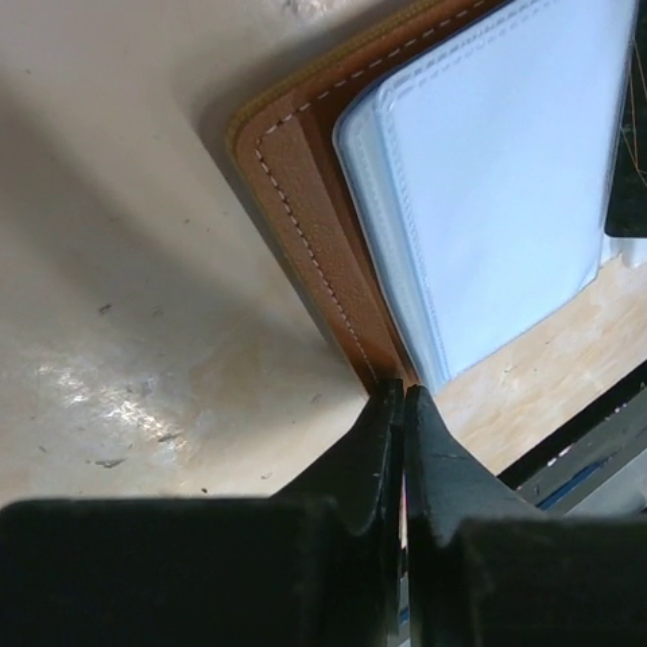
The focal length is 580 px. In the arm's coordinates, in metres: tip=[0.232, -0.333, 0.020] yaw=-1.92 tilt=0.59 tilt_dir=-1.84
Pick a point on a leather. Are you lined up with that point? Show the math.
Leather: pixel (279, 140)
Spot straight below the gripper: (386, 380)
Error right in the image ≈ -0.021 m
Error up in the image ≈ 0.078 m
Image right, in the arm's axes = (cos(yaw), sin(yaw)) = (cos(-1.92), sin(-1.92)) = (-0.342, -0.940)
Image up, in the arm's axes = (-sin(yaw), cos(yaw)) = (0.940, -0.342)
Move = error right × image right + error up × image up = -0.021 × (-0.342, -0.940) + 0.078 × (0.940, -0.342) = (0.081, -0.007) m
New position = tip + move = (0.232, -0.333) + (0.081, -0.007) = (0.313, -0.340) m
Distance to move = √(0.081² + (-0.007)²) = 0.081 m
Lined up (within 0.02 m)? 0.081 ≥ 0.02, so no
